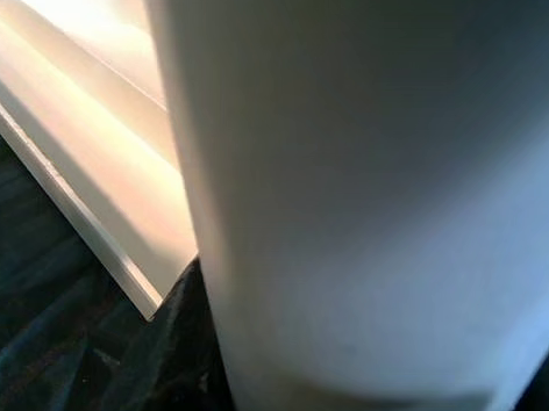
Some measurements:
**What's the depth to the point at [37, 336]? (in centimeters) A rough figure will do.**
15

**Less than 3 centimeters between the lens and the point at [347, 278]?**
no

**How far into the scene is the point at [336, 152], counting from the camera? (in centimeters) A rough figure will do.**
5

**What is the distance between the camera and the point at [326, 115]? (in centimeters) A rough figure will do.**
5

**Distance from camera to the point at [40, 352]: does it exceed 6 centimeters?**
yes

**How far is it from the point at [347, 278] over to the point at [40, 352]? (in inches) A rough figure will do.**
5

